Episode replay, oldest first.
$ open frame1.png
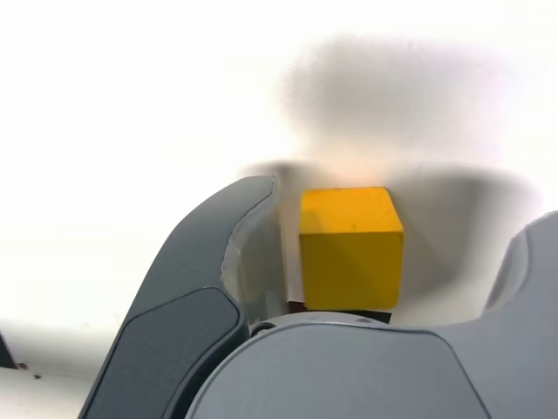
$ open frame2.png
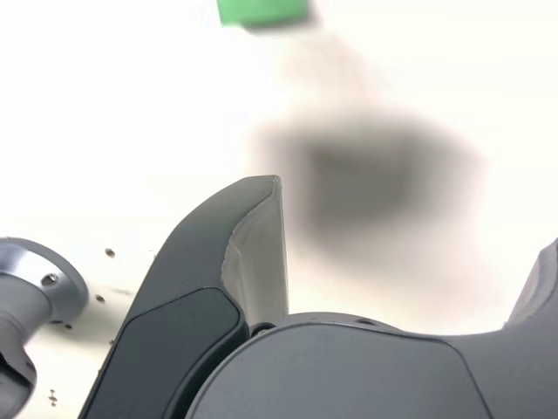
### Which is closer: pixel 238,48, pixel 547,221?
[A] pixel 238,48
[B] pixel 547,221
[A]

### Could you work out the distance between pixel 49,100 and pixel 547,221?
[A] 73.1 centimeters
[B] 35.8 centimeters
[B]

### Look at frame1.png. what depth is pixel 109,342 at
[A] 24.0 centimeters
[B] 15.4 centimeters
[A]

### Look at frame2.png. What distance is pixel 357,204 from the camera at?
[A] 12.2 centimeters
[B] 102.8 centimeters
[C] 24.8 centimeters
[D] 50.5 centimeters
[C]

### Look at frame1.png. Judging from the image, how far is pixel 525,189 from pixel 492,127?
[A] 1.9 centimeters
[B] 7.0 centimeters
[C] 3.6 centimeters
[C]

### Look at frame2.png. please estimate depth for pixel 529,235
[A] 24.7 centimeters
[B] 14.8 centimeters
[A]

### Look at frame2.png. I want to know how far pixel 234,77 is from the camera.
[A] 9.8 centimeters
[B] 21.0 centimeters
[B]

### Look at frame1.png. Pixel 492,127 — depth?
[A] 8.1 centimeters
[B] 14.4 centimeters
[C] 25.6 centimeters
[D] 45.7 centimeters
[B]

